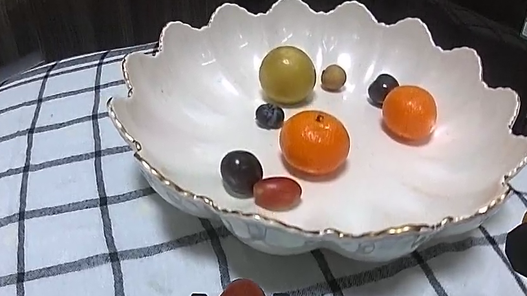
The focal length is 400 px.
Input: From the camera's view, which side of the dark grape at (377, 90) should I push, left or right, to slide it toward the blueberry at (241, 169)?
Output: Right.
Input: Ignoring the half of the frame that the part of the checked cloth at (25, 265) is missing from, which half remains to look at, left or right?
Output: Left.
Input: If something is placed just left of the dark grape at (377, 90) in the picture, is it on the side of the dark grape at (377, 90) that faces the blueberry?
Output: Yes.
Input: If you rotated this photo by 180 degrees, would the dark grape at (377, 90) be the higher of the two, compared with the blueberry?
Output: No.
